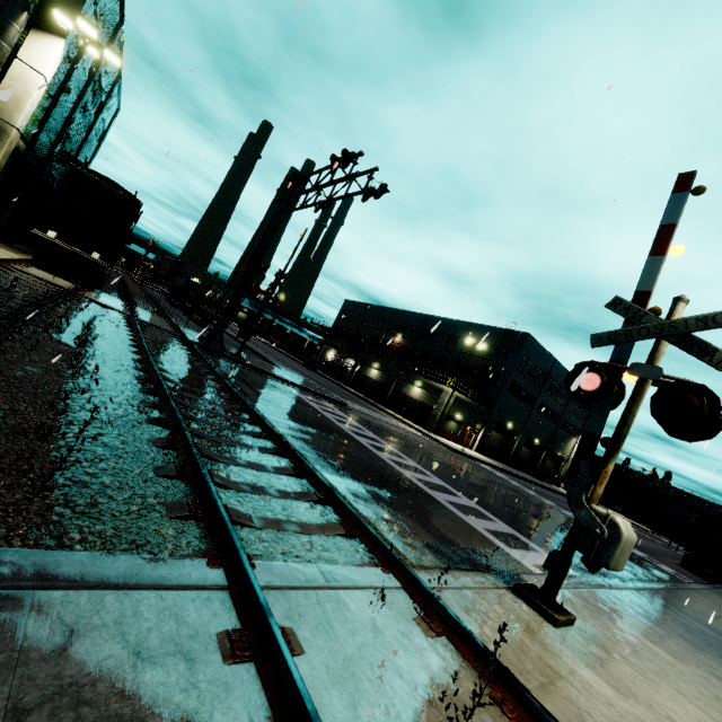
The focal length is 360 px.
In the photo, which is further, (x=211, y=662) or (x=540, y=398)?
(x=540, y=398)

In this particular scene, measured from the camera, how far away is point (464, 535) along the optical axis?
818 cm

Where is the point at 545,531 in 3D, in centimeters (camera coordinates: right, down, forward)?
(698, 647, 1366)

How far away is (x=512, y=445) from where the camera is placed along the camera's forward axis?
45.4m

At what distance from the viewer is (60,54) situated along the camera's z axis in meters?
15.6

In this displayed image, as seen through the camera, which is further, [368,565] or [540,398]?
[540,398]

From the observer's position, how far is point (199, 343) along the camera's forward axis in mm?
17031

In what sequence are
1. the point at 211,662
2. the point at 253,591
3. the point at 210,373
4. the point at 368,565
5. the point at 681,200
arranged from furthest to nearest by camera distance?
the point at 210,373 > the point at 681,200 > the point at 368,565 > the point at 253,591 > the point at 211,662

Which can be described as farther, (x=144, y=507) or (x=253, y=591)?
(x=144, y=507)

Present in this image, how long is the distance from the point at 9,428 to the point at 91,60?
28.3 meters

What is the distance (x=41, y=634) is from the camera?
1.87m

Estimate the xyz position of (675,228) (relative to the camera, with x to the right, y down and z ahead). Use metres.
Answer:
(5.26, -2.22, 6.05)

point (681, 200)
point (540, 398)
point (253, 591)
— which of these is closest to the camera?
point (253, 591)

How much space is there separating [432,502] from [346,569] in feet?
21.2

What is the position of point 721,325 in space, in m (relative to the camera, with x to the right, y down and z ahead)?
(5.01, -0.49, 5.02)

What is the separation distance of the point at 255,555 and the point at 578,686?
12.0 ft

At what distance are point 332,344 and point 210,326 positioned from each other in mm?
29235

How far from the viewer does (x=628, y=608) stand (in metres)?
7.70

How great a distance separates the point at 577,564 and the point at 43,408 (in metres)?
13.3

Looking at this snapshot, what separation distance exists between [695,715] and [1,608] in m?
7.16

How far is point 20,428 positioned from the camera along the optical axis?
3812mm

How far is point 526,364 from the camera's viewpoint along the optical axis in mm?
43125

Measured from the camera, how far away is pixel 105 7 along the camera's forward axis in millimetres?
18609
